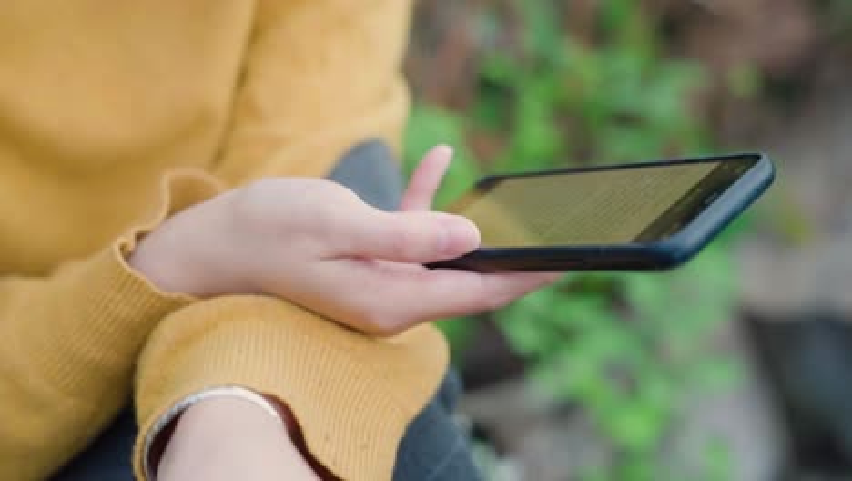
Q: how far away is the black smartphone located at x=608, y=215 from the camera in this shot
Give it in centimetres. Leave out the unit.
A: 69.3
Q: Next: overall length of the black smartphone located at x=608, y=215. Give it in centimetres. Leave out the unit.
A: 13.0
